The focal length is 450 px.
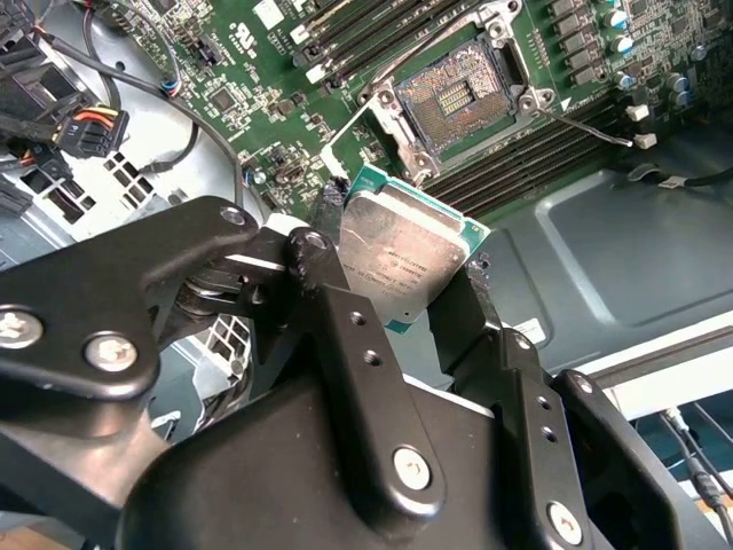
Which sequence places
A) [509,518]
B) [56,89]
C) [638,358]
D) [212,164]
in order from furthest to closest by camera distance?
[212,164] > [56,89] > [638,358] > [509,518]

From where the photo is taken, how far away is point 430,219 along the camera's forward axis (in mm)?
140

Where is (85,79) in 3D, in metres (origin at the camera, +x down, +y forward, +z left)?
(-0.108, 0.252, 0.157)

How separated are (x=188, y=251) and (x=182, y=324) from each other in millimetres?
25

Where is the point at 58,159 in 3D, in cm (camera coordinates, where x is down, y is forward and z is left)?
(-5.4, 21.7, 14.8)

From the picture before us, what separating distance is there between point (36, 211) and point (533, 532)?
266mm

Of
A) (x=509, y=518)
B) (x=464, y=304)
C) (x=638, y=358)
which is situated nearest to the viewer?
(x=509, y=518)

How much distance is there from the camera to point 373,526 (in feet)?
0.200

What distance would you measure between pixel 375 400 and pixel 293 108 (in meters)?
0.243

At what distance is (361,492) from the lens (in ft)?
0.205

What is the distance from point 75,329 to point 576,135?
29.6 centimetres

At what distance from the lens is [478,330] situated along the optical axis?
0.126m

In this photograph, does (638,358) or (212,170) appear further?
(212,170)

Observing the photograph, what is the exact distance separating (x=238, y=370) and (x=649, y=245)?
261mm

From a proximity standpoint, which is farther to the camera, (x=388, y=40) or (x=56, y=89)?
(x=388, y=40)

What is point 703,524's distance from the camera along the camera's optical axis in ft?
0.275

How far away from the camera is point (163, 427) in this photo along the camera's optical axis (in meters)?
0.266

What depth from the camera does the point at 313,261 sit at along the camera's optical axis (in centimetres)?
10.9

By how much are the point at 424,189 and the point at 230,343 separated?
171 millimetres

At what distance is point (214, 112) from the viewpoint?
280mm

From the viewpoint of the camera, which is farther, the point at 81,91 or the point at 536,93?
the point at 536,93

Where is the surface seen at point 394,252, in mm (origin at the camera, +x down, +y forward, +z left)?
(-6, 143, -9)

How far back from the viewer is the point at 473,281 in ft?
0.460
